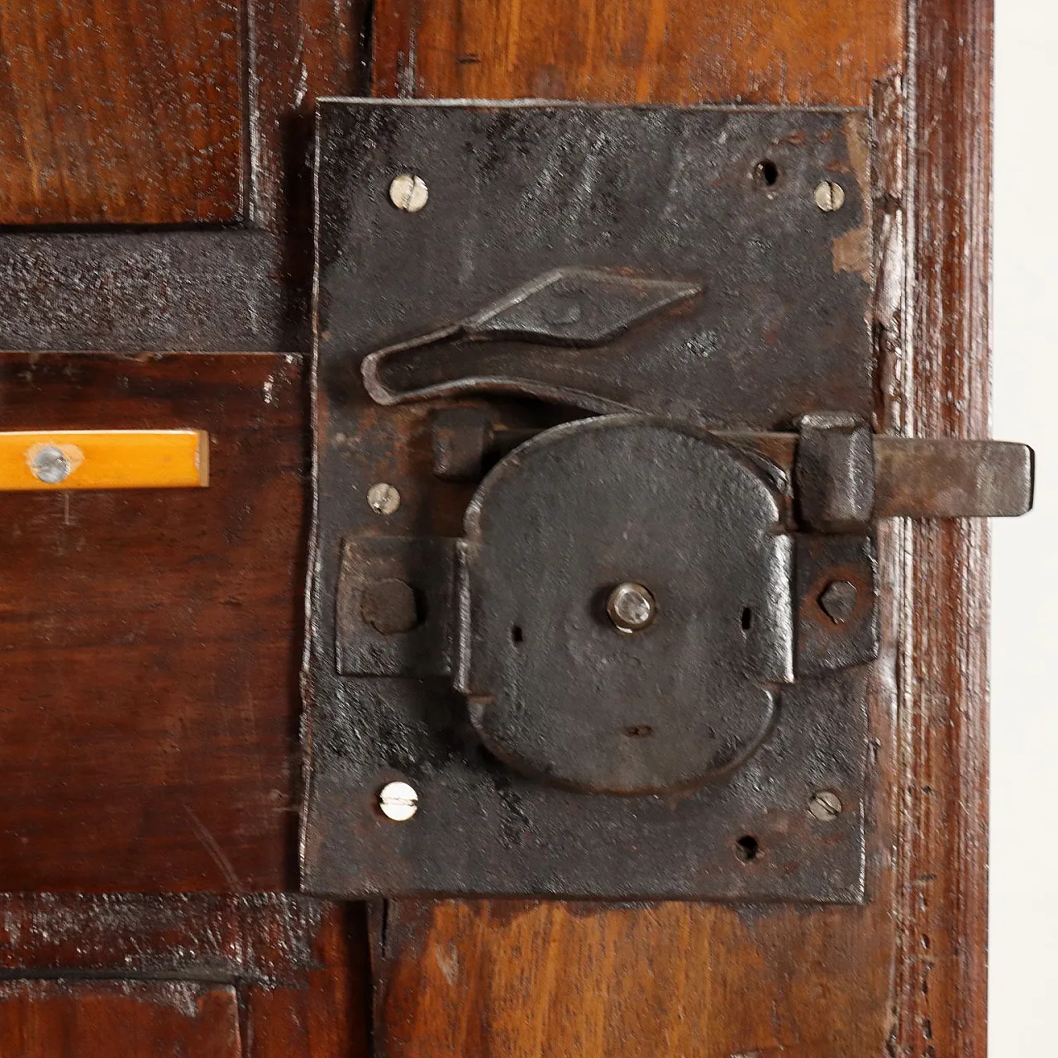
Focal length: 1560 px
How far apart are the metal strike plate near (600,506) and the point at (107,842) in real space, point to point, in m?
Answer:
Roughly 0.164 m
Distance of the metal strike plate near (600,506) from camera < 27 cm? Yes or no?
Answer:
No
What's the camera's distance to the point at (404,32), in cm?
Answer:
Roughly 42.1 cm
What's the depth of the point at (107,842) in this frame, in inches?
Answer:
Roughly 16.8 in
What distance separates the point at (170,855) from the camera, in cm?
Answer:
Roughly 42.6 cm
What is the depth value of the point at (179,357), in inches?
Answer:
Roughly 16.6 in
